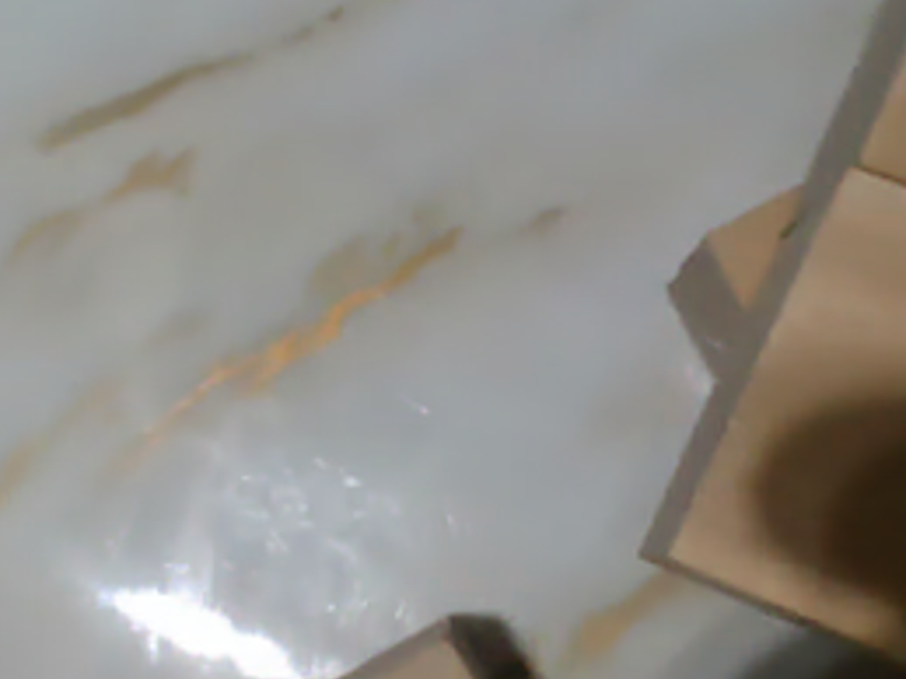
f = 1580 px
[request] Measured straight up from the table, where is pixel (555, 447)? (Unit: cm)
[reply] 0.0 centimetres
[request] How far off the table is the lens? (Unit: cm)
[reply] 33.5 centimetres
